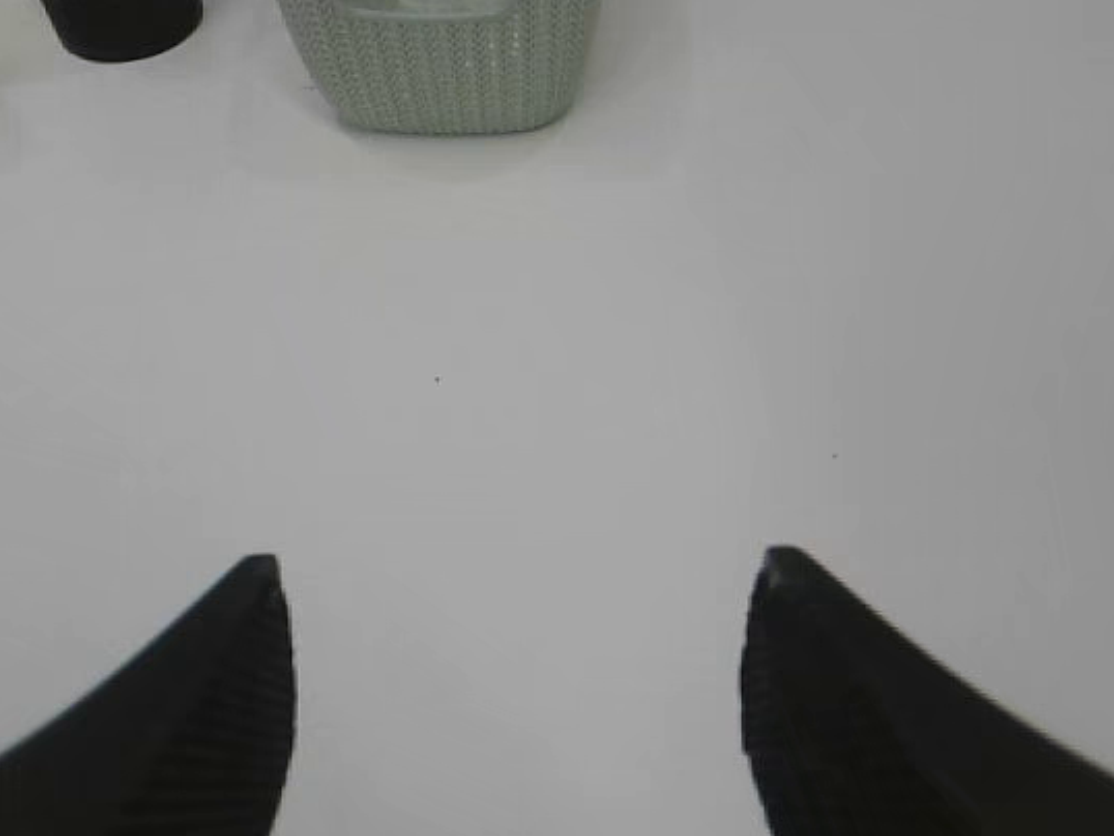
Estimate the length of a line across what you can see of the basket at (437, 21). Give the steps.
Actual size ≈ 13.6 cm
Edges: (286, 21), (595, 21)
Size in the image = 595 - 286 = 309 px
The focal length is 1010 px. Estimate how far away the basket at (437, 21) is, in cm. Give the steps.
Depth = focal length * actual size / size in the image = 1010 * 13.6 / 309 = 44.5 cm
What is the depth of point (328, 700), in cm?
33.3
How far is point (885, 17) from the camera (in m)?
0.537
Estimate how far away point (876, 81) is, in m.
0.506
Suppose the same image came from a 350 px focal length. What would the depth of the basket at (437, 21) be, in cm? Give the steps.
Depth = focal length * actual size / size in the image = 350 * 13.6 / 309 = 15.4 cm
